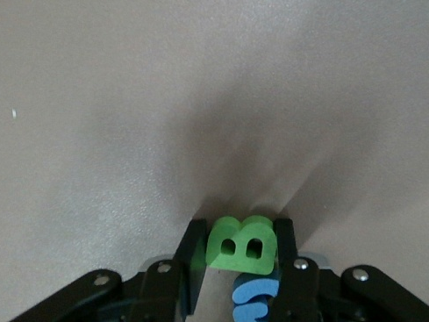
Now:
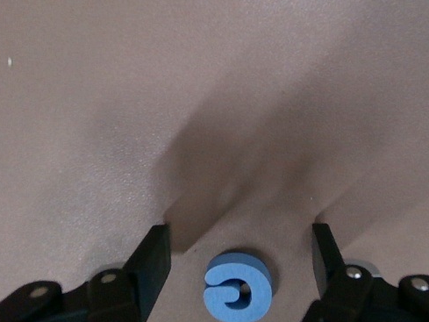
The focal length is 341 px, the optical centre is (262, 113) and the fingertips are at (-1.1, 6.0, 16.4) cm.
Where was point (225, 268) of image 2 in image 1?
[251, 285]
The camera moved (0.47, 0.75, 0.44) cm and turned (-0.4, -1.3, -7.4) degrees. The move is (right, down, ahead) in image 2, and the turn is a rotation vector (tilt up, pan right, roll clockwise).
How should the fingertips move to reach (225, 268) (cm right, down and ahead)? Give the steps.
In image 1: (251, 285)
Lens distortion: small
Corrected for the turn = (251, 285) rotated by (0.4, 1.3, 7.4) degrees = (237, 279)
Shift in x = 237 - 225 = 12 px
Pixels from centre = 237 - 262 = -25 px
Depth = (focal length * move right - pixels from centre * move ahead) / shift = (341 * 0.47 - (-25) * 0.44) / 12 = (160.27 - (-11)) / 12 = 171.27 / 12 = 14.3 cm
Right of the camera = (x - centre x) * depth / focal length = (225 - 262) * 14.3 / 341 = -1.6 cm
Down from the camera = (y - centre y) * depth / focal length = (268 - 113) * 14.3 / 341 = 6.5 cm
Offset = (right, down, depth) - fingertips = (-1.6, 6.5, 14.3) - (-1.1, 6.0, 16.4) = (-0.5, 0.5, -2.1) cm
Between the fingers? yes
